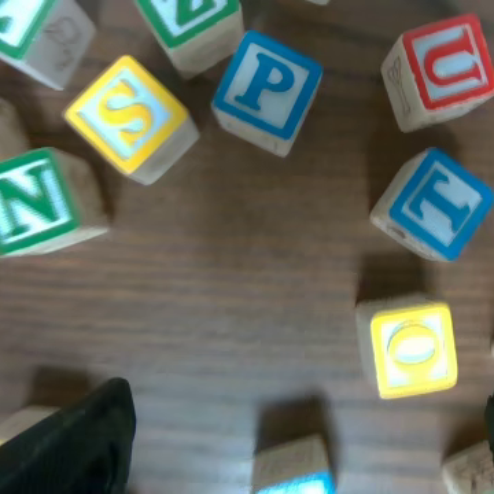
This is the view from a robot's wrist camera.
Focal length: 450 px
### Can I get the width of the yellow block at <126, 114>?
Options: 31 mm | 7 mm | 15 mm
31 mm

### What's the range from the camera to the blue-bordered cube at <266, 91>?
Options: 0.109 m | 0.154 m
0.154 m

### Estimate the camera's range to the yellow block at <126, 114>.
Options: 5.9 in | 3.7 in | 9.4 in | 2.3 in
5.9 in

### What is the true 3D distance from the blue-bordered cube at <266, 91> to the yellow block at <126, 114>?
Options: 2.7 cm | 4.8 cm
4.8 cm

